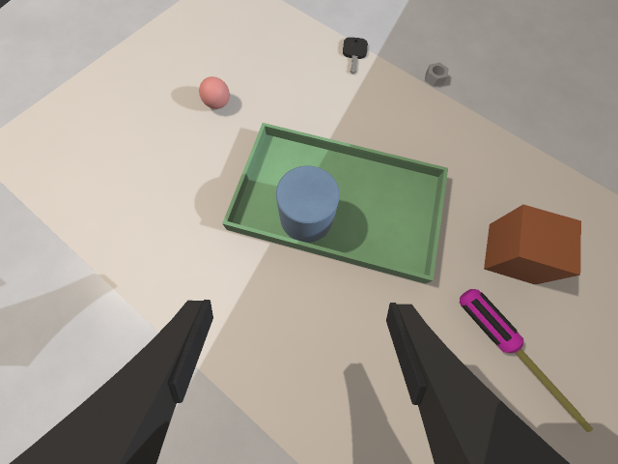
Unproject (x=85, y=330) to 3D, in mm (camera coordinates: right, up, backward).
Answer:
(-165, -72, -218)

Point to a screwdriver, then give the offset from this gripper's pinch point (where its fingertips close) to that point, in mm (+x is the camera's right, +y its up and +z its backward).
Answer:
[511,342], offset (144, -47, -93)

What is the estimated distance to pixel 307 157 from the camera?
267mm

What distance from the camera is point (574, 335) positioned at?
22.5 centimetres

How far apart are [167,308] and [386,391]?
172 mm

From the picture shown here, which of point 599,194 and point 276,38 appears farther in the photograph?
point 276,38

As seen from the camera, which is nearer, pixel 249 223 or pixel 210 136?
pixel 249 223

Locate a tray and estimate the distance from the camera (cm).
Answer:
[369, 207], 25.2 cm

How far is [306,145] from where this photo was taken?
27.1 cm

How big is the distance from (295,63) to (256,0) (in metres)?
0.104

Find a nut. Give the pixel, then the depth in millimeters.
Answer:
(435, 72), 305 millimeters

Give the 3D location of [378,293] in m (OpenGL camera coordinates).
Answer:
(0.054, -0.048, -0.232)

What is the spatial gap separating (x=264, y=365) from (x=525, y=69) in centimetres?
38.7

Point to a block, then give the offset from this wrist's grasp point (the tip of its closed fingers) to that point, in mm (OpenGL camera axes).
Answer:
(534, 246), offset (159, 20, -92)

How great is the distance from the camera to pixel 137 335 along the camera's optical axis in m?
0.218

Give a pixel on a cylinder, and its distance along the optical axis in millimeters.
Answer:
(307,202), 203 millimeters

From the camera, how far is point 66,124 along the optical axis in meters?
0.276

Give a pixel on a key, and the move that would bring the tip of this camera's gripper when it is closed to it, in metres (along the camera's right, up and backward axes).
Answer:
[354,50], offset (0.051, 0.219, -0.198)

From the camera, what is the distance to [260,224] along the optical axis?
24.5 centimetres

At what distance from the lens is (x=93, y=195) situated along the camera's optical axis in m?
0.253

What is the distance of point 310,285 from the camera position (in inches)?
9.16

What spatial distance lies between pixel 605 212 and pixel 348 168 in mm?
229

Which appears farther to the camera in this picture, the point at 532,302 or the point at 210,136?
the point at 210,136
